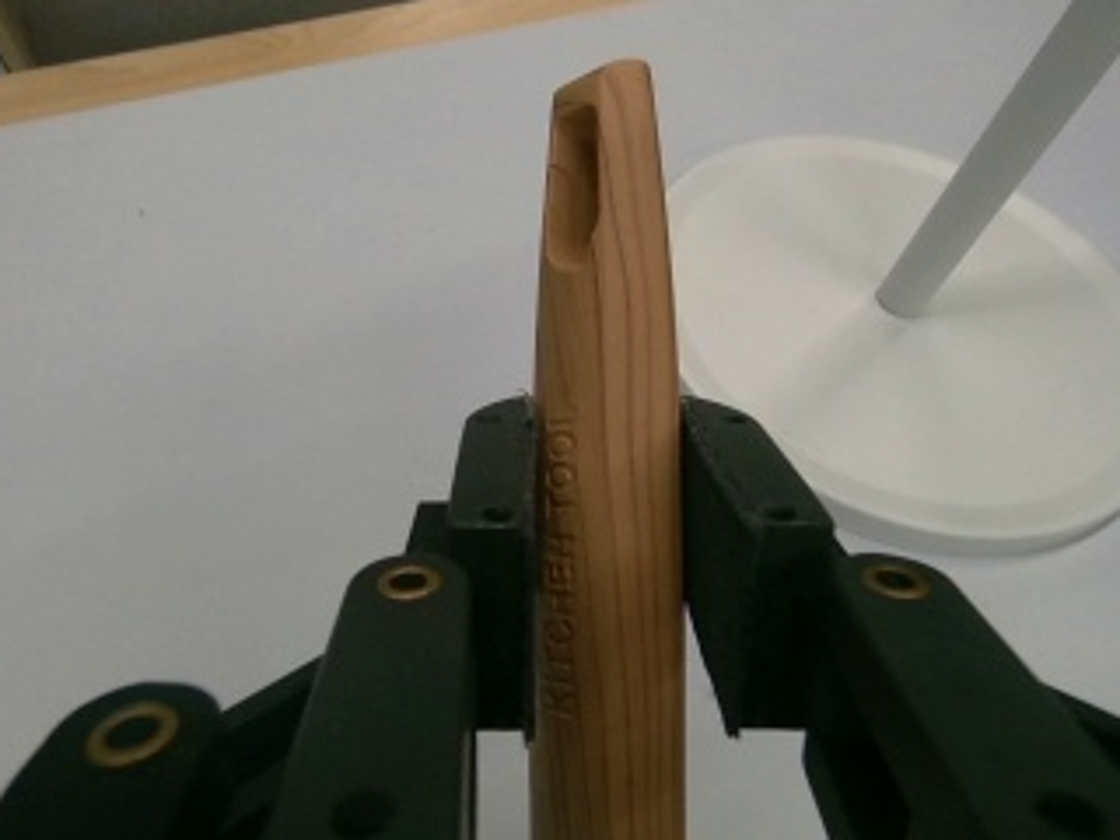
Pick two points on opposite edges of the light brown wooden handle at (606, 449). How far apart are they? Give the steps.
Physical size ≈ 1.6 cm
Edges: (540, 449), (677, 449)
Apparent size = 677 − 540 = 137 px
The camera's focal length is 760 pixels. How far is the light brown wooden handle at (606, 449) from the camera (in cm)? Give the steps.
Depth = focal length × physical size / apparent size = 760 × 1.6 / 137 = 8.9 cm
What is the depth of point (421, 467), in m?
0.251
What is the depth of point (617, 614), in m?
0.086
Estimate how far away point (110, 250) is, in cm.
29.6
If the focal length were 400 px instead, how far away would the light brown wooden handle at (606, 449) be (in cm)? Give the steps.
Depth = focal length × physical size / apparent size = 400 × 1.6 / 137 = 4.7 cm
